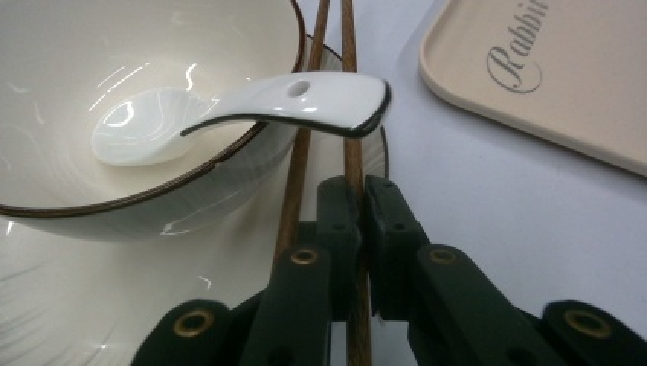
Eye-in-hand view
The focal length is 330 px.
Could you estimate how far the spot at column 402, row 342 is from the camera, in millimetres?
125 millimetres.
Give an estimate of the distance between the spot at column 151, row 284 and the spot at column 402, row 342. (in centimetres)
10.1 centimetres.
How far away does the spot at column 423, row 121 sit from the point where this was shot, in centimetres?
17.4 centimetres.
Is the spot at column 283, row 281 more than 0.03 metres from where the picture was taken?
Yes.
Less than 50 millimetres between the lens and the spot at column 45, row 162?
No.
